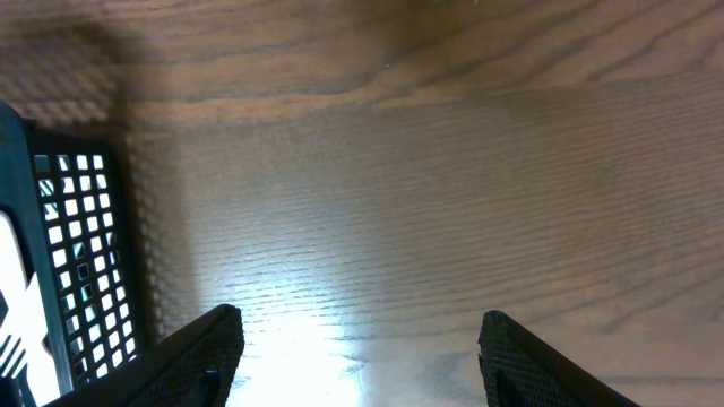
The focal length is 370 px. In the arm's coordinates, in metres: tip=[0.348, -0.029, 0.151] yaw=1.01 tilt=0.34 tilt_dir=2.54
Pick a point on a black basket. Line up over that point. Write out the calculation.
Black basket: pixel (61, 190)
Going straight down, the gripper lands at: (356, 231)
Gap right in the image ≈ -0.157 m
Gap up in the image ≈ 0.031 m
Image right, in the arm's axes = (cos(yaw), sin(yaw)) = (cos(1.01), sin(1.01)) = (0.532, 0.847)
Image up, in the arm's axes = (-sin(yaw), cos(yaw)) = (-0.847, 0.532)
Move = gap right × image right + gap up × image up = -0.157 × (0.532, 0.847) + 0.031 × (-0.847, 0.532) = (-0.110, -0.116) m
Target = tip + move = (0.348, -0.029) + (-0.110, -0.116) = (0.238, -0.145) m
Distance to move = √((-0.110)² + (-0.116)²) = 0.160 m
Already lined up (within 0.02 m)? 0.160 ≥ 0.02, so no
